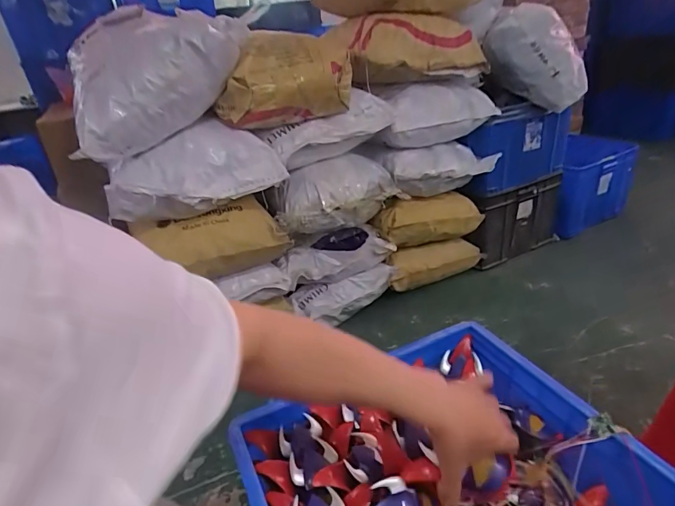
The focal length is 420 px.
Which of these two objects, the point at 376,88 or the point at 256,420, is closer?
the point at 256,420

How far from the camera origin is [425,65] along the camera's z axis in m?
1.359

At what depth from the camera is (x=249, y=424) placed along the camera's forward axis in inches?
21.58

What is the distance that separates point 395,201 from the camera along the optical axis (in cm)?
148.9

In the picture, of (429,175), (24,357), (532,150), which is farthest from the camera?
(532,150)

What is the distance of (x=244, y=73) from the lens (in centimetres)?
115.5

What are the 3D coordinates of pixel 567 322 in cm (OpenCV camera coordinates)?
(80.3, 24.3, 147.7)

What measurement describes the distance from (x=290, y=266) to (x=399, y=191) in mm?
457

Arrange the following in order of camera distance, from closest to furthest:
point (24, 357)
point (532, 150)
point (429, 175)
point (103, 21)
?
point (24, 357) → point (103, 21) → point (429, 175) → point (532, 150)

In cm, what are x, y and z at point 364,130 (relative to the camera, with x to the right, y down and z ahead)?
(9.0, -40.5, 139.8)

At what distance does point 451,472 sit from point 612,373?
1.117 m

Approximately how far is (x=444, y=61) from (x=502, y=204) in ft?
2.135

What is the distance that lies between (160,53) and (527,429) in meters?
1.142

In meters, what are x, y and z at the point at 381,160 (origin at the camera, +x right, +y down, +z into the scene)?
(0.157, -0.331, 1.517)

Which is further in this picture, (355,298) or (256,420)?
(355,298)

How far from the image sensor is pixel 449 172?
1.469 metres

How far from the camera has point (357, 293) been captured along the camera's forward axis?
5.114ft

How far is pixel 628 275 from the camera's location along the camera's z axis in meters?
1.644

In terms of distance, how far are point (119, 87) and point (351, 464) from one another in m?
0.980

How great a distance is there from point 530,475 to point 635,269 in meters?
1.498

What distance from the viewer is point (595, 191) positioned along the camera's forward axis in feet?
6.622

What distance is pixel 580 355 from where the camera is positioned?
135.3cm

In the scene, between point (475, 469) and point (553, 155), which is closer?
point (475, 469)
